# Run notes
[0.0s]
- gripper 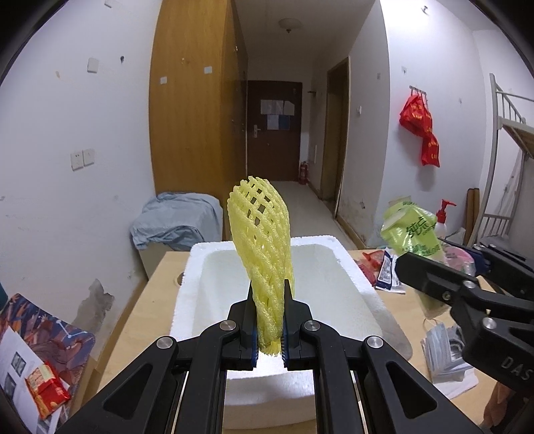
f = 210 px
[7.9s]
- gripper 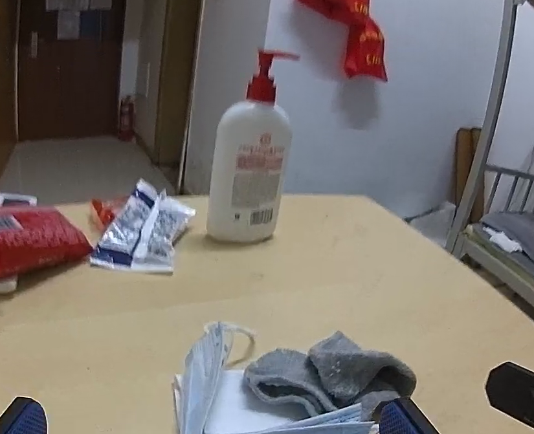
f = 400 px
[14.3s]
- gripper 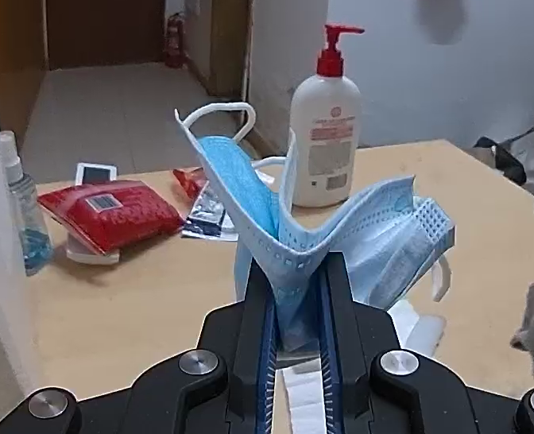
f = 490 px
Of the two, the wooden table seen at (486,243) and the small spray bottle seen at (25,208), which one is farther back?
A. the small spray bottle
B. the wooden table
B
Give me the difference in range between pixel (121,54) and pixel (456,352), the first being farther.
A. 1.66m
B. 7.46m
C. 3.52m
C
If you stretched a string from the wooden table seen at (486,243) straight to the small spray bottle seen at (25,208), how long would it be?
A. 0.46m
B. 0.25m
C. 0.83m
A
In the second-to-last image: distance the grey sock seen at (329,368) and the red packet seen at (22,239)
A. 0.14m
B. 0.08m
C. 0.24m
C
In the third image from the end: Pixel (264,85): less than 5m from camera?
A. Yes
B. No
A
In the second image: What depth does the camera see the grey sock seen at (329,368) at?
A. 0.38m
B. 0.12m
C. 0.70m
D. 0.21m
D
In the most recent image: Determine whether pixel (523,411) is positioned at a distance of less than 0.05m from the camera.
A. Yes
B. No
B
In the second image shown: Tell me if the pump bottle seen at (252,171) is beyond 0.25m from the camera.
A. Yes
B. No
A
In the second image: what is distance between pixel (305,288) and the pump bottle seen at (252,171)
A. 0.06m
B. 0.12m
B
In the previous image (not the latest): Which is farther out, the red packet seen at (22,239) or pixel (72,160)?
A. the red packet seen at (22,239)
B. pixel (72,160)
B
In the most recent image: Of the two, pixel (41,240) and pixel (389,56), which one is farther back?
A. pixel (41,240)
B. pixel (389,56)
B
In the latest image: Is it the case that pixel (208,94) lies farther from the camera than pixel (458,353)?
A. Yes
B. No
A
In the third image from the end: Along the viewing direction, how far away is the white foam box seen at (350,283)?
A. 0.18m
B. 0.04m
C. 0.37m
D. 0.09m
A
